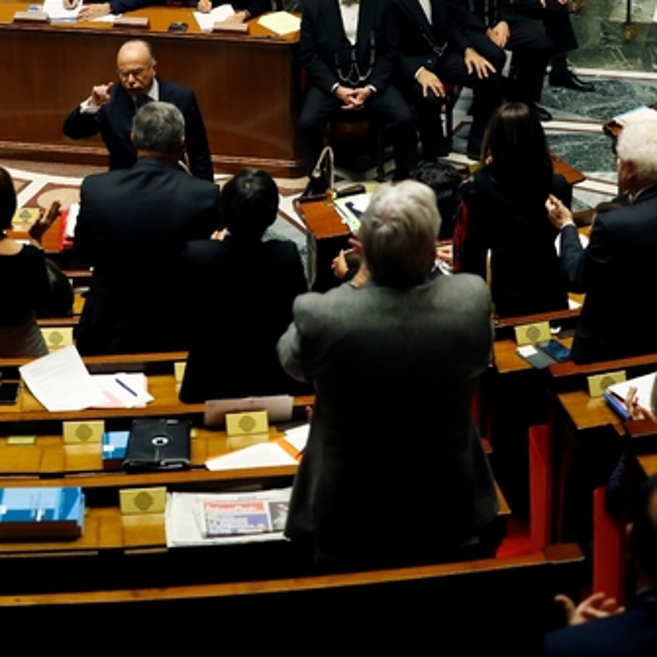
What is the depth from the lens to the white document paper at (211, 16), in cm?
1696.9
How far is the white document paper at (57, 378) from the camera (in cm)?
981.2
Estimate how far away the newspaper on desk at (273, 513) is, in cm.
818.7
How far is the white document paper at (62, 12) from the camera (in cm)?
1737.5
